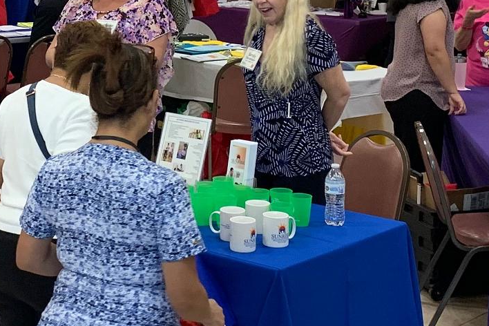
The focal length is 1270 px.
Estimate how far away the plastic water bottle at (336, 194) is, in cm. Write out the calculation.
Edges: (335, 162), (334, 226)
Physical span ≈ 19.0 cm
Span in pixels = sqrt((335 - 334)^2 + (226 - 162)^2) = 64 px
Distance from the camera = focal length * physical span / span in pixels = 1270 * 19.0 / 64 = 377.0 cm
